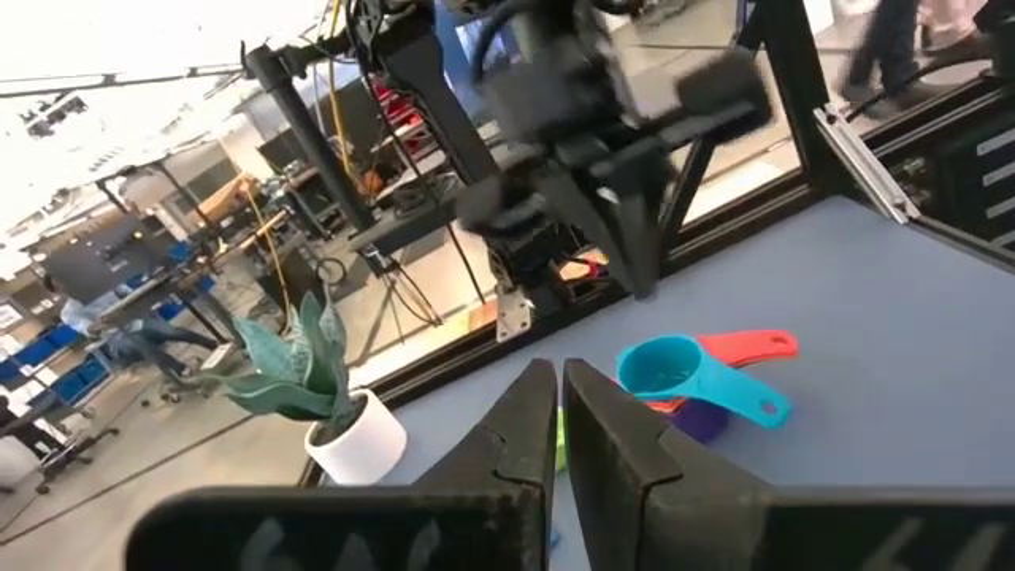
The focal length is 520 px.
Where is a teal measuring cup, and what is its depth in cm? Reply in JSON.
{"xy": [668, 370], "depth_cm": 44.1}
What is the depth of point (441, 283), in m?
3.36
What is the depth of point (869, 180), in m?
0.52
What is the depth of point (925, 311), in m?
0.40
